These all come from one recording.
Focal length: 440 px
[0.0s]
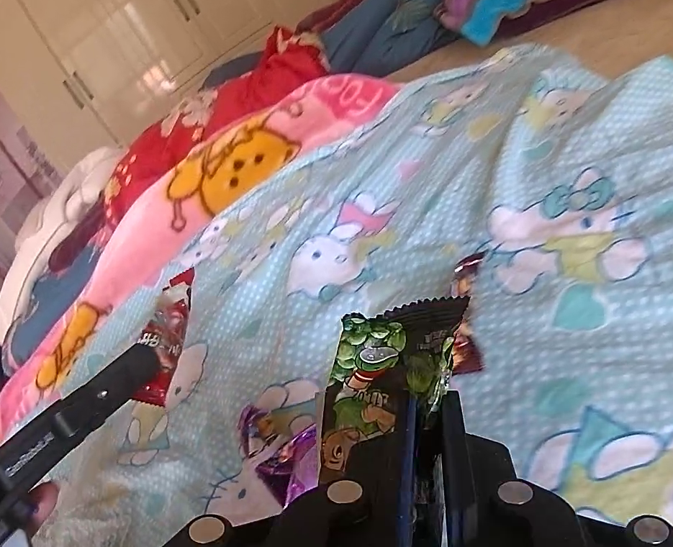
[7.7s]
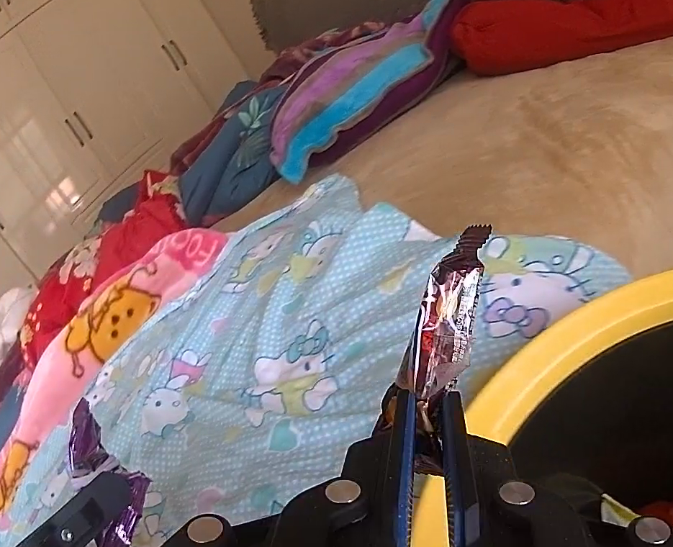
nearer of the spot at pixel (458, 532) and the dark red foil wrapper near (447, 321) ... The spot at pixel (458, 532).
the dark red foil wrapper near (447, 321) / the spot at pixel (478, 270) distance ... 1.8 cm.
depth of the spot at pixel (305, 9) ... 183.2 cm.
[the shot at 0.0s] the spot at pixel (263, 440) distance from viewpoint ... 24.4 cm.
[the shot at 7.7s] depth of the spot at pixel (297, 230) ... 58.8 cm.
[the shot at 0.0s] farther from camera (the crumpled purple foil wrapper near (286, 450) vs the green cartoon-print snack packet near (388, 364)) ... The crumpled purple foil wrapper.
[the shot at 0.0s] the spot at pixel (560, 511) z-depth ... 6.3 cm.
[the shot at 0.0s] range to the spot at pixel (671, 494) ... 10.8 cm.
